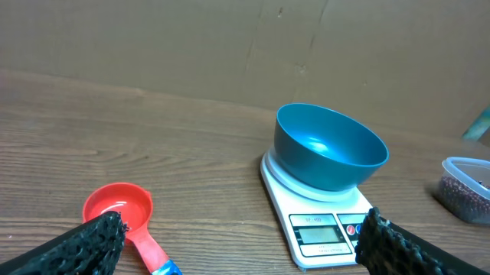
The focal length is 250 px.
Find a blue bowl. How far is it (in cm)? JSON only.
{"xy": [310, 153], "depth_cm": 30.1}
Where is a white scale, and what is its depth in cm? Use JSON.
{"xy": [320, 214], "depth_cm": 32.6}
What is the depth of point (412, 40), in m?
0.639
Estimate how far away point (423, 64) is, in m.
0.682
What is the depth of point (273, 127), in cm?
56.1
